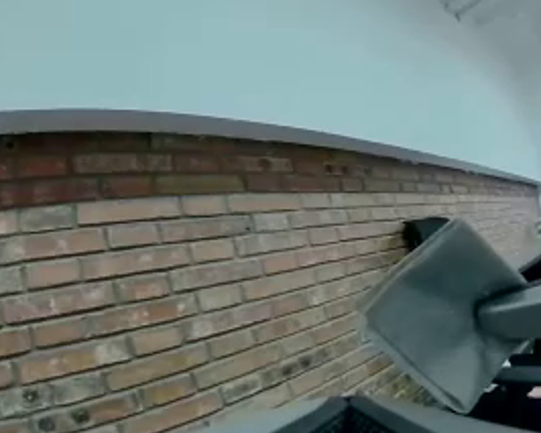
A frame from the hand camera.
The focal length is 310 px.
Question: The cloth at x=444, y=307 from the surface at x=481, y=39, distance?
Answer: 320.7 cm.

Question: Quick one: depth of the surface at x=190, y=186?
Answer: 79.6 cm.

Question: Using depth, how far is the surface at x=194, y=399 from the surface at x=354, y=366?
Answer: 51.5 cm.

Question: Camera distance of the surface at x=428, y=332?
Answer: 16.6 cm.

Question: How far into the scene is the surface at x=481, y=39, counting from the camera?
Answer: 222.1 cm.

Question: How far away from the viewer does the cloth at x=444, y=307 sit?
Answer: 16.4 cm.

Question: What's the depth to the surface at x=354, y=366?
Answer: 88.5 cm.

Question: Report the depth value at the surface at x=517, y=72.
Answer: 259.3 cm.

